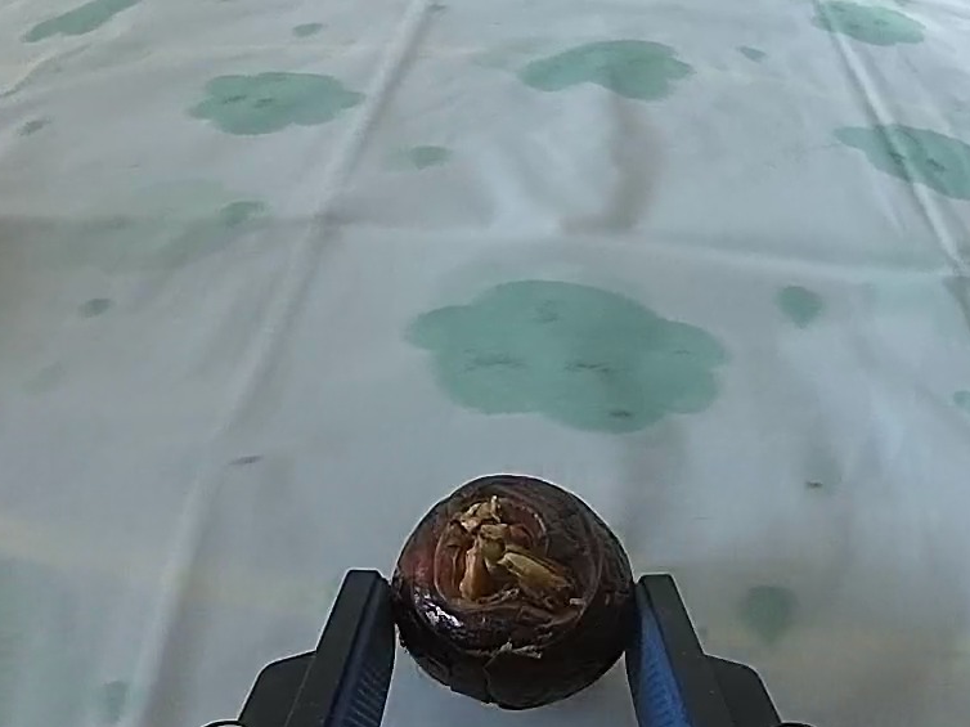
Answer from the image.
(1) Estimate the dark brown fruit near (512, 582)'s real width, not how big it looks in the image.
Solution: 35 mm.
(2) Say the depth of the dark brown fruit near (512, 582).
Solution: 109 mm.
